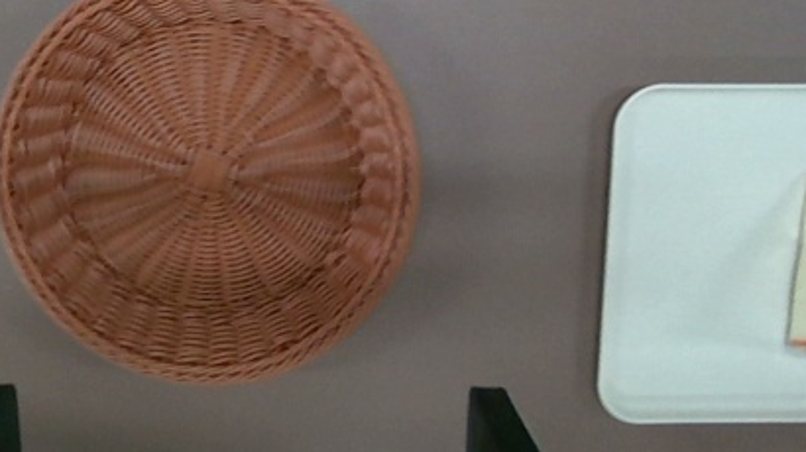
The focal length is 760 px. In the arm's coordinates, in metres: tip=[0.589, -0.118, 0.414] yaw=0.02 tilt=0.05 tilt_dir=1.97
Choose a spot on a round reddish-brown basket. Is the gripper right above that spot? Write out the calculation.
Round reddish-brown basket: pixel (207, 158)
Going straight down, the gripper lands at: (296, 158)
Gap right in the image ≈ -0.065 m
Gap up in the image ≈ 0.001 m
Image right, in the arm's axes = (cos(yaw), sin(yaw)) = (cos(0.02), sin(0.02)) = (1.000, 0.020)
Image up, in the arm's axes = (-sin(yaw), cos(yaw)) = (-0.020, 1.000)
Move = gap right × image right + gap up × image up = -0.065 × (1.000, 0.020) + 0.001 × (-0.020, 1.000) = (-0.065, 0.000) m
Target = tip + move = (0.589, -0.118) + (-0.065, 0.000) = (0.524, -0.118) m
Distance to move = √((-0.065)² + 0.000²) = 0.065 m
Lined up (within 0.02 m)? 0.065 ≥ 0.02, so no
